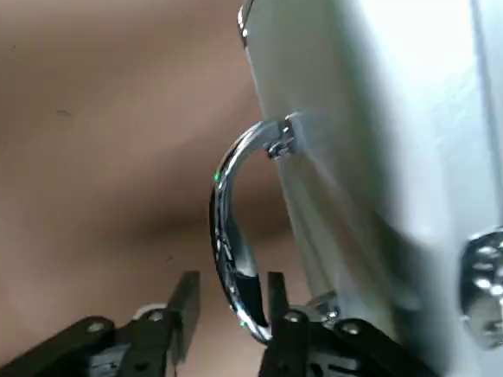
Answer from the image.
Operator: Still short of the metal handle near <272, 135> after the jaws advance 14 millimetres straight ahead? (Y/N)
Robot: Y
Operator: right of the claw: the metal handle near <272, 135>? (Y/N)
Robot: Y
Operator: Up or down, and how much, to bring the fingers in line with the metal handle near <272, 135> in the wrist camera picture, in millimeters? No need to be exact. Use a full sentence.
Robot: According to the wrist camera, the metal handle near <272, 135> sits relative to the claw's center line at 72 millimetres up.
